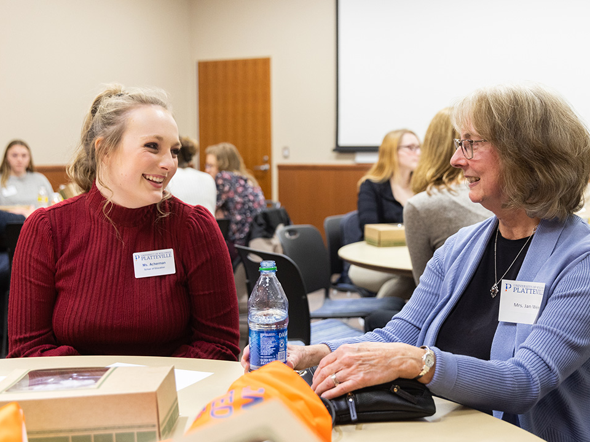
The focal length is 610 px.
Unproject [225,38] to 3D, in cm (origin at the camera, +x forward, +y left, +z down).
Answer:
(838, 94, -249)

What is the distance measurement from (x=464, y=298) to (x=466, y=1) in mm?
6240

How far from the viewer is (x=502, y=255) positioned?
60.2 inches

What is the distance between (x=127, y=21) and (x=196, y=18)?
1324mm

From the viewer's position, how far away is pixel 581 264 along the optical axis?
1.28 metres

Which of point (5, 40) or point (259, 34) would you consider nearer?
point (5, 40)

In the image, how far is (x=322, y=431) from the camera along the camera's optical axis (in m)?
0.87

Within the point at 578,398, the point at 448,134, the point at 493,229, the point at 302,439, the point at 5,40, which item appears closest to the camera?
the point at 302,439

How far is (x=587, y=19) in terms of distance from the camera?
6.36 m

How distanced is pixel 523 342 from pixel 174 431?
2.41 feet

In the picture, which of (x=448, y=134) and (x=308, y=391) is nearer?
(x=308, y=391)

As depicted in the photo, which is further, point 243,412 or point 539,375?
point 539,375

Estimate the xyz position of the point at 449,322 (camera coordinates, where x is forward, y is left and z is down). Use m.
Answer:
(1.52, -0.39, 0.26)

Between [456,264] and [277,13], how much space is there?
23.2 feet

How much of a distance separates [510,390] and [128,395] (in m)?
0.73

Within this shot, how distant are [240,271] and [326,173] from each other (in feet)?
10.2

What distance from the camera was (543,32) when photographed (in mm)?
6563

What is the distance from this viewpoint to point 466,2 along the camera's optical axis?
6.93 meters

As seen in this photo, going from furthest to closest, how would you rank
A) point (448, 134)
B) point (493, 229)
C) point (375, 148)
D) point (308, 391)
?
point (375, 148), point (448, 134), point (493, 229), point (308, 391)

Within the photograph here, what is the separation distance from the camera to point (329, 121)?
7863 mm

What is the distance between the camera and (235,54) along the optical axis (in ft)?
27.4

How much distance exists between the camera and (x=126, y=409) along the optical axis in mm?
939

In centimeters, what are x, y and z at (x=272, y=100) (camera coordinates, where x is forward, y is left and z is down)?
(818, 30, -161)
